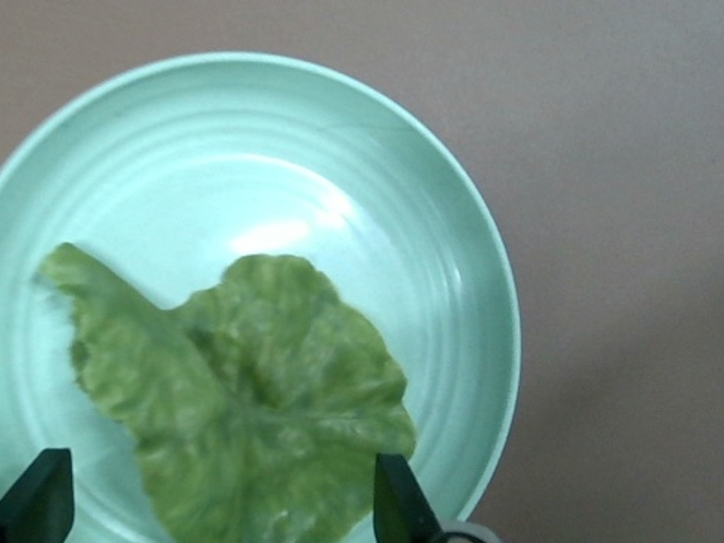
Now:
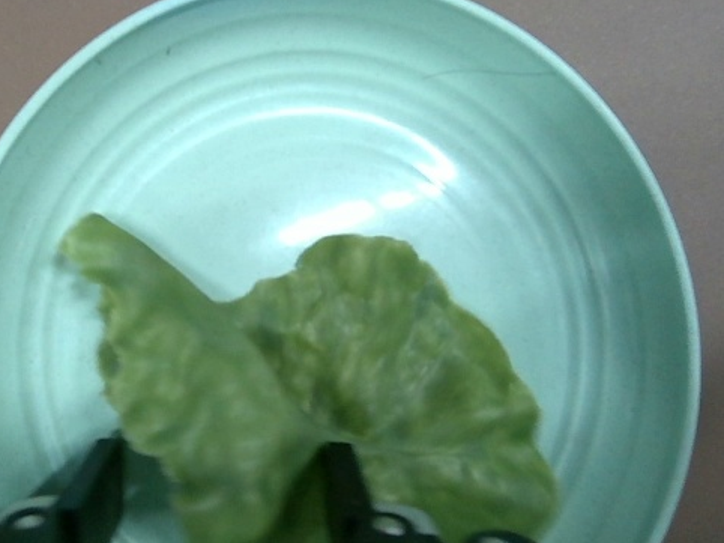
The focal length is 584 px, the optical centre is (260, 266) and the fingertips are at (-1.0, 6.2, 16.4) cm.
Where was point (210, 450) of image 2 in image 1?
[158, 415]
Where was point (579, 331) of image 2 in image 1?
[440, 324]
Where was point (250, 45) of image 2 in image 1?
[182, 108]
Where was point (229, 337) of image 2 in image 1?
[171, 335]
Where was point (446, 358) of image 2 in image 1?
[339, 345]
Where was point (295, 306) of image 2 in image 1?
[221, 310]
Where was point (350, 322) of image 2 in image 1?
[263, 321]
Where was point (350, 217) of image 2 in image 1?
[263, 238]
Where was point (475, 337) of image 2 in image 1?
[359, 328]
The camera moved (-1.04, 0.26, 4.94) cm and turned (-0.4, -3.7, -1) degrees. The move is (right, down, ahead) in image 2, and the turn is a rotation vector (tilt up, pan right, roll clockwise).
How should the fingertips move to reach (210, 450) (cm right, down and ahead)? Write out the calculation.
Same point in image 1: (158, 415)
Lens distortion: small
With the camera's turn undone = (158, 415) rotated by (0.4, 3.7, 1) degrees = (194, 408)
Parallax in y = 408 - 450 = -42 px
Pixels from centre = 408 - 266 = 142 px
Depth = (focal length · move down - pixels from centre · move ahead) / parallax = (584 · 0.26 - 142 · 4.94) / (-42) = (151.84 - 701.48) / (-42) = -549.64 / (-42) = 13.1 cm
Right of the camera = (x - centre x) · depth / focal length = (210 - 260) · 13.1 / 584 = -1.1 cm
Down from the camera = (y - centre y) · depth / focal length = (450 - 266) · 13.1 / 584 = 4.1 cm
From the fingertips = (right, down, depth) - fingertips = (-1.1, 4.1, 13.1) - (-1.0, 6.2, 16.4) = (-0.1, -2.1, -3.3) cm
Would the fingertips close on that exact spot? no
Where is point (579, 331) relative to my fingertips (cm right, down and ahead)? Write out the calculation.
Same point in image 1: (440, 324)
Lens distortion: small
With the camera's turn undone = (440, 324) rotated by (0.4, 3.7, 1) degrees = (481, 325)
Parallax in x = 481 - 579 = -98 px
Pixels from centre = 481 - 260 = 221 px
Depth = (focal length · move right - pixels from centre · move ahead) / parallax = (584 · (-1.04) - 221 · 4.94) / (-98) = (-607.36 - 1091.74) / (-98) = -1699.1 / (-98) = 17.3 cm
Right of the camera = (x - centre x) · depth / focal length = (579 - 260) · 17.3 / 584 = 9.4 cm
Down from the camera = (y - centre y) · depth / focal length = (331 - 266) · 17.3 / 584 = 1.9 cm
From the fingertips = (right, down, depth) - fingertips = (9.4, 1.9, 17.3) - (-1.0, 6.2, 16.4) = (10.4, -4.3, 0.9) cm
Would the fingertips close on that exact spot? no
